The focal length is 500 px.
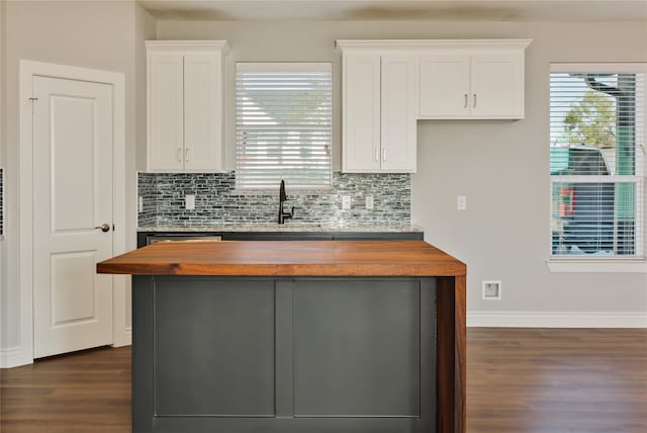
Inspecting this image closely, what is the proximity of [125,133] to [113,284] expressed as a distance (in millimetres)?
1167

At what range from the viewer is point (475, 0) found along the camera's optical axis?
3938 millimetres

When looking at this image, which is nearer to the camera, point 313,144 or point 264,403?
point 264,403

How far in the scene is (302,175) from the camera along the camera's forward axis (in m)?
4.52

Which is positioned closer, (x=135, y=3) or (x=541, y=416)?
(x=541, y=416)

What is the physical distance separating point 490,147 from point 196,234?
2.64m

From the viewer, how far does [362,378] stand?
2271mm

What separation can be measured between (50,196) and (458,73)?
3.26 m

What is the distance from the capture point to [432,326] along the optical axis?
2246 mm

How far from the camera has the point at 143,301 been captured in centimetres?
222

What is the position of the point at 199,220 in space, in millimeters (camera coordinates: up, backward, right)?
(-32, -4484, -1103)

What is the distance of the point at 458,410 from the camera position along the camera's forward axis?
80.7 inches

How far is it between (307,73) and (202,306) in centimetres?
280

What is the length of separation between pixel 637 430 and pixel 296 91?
3.45 metres

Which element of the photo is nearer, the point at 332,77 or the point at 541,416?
the point at 541,416

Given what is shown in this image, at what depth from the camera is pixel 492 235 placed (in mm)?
4480

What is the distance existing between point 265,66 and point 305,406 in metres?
3.11

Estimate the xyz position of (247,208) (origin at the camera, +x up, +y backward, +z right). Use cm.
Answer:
(7, -450, -68)

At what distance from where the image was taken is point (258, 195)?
177 inches

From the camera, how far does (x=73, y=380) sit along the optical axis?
3.11m

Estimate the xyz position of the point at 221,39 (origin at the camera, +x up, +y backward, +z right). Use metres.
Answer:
(1.54, -4.40, -0.89)
